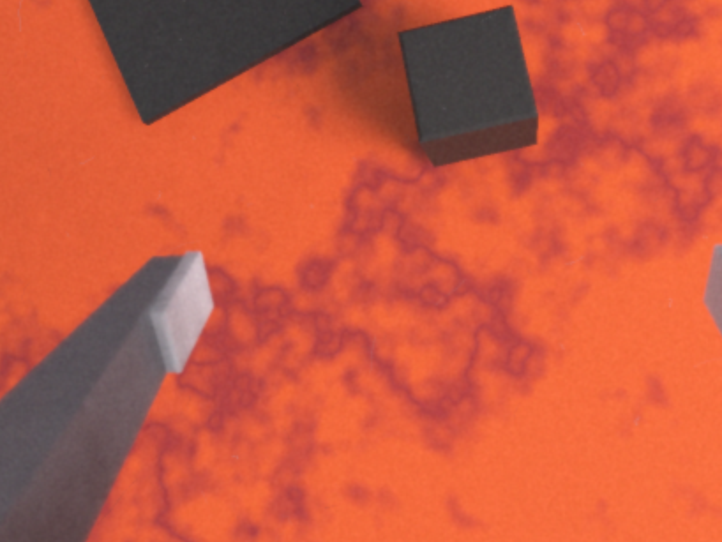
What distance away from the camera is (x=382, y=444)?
0.210 m

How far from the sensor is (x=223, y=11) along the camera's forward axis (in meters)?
0.229

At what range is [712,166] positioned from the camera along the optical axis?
7.53 inches

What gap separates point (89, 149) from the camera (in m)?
0.241

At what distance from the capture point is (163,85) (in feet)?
0.760

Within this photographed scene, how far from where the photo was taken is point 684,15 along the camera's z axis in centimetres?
19.6

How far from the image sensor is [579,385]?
19.7cm

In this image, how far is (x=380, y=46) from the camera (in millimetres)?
218
